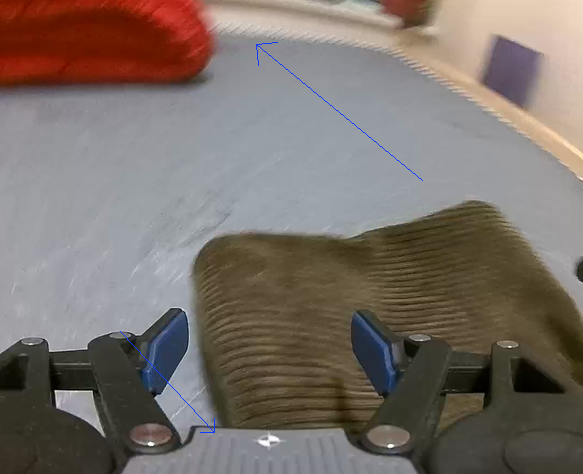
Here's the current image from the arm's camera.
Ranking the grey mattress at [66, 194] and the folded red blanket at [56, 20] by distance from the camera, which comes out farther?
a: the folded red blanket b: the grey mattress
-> a: the folded red blanket
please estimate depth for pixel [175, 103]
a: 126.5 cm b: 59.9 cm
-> b: 59.9 cm
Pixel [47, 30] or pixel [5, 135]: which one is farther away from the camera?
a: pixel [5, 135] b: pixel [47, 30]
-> b: pixel [47, 30]
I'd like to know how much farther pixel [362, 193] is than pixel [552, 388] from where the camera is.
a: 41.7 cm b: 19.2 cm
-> a: 41.7 cm
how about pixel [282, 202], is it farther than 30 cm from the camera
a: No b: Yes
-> b: Yes
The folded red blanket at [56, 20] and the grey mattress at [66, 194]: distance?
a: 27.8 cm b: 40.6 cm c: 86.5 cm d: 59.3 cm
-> b: 40.6 cm
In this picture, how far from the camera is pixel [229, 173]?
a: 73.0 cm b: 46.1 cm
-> b: 46.1 cm
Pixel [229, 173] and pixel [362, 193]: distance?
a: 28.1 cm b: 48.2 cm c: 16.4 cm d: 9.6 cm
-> c: 16.4 cm
